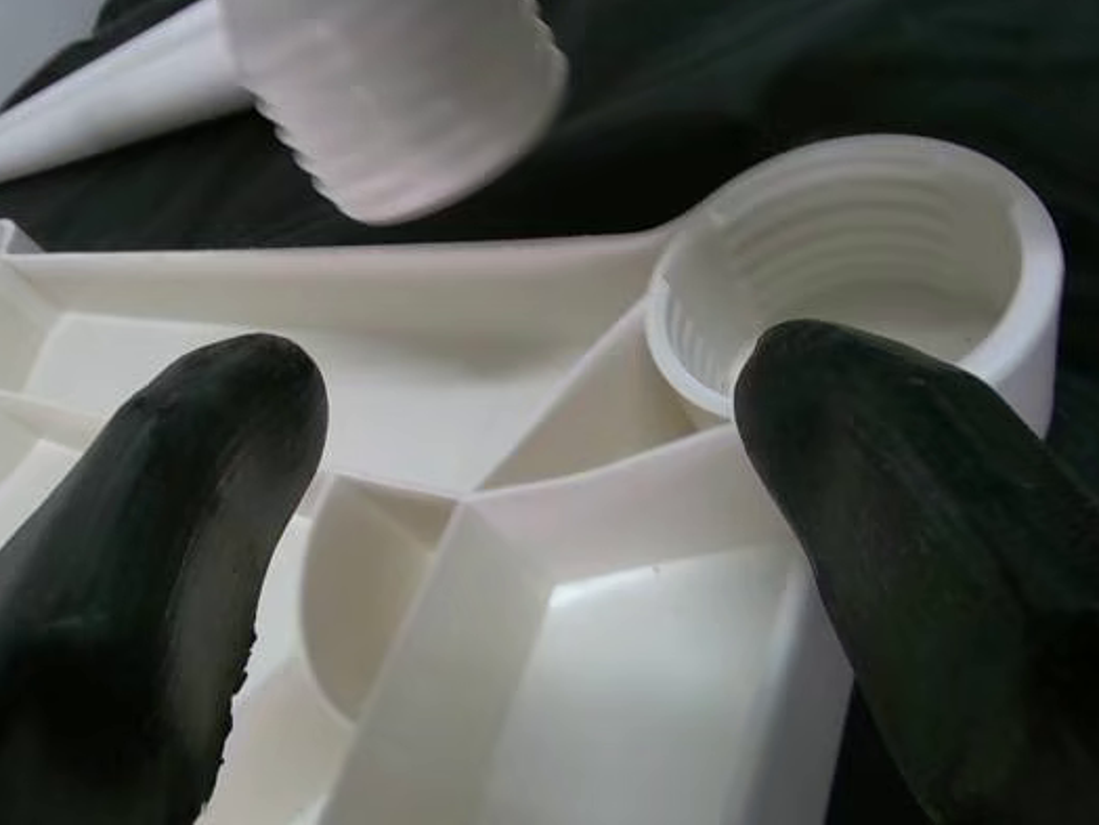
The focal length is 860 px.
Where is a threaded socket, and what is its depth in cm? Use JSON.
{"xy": [863, 290], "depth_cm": 13.2}
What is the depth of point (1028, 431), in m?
0.07
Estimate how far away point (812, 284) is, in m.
0.14
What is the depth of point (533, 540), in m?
0.13
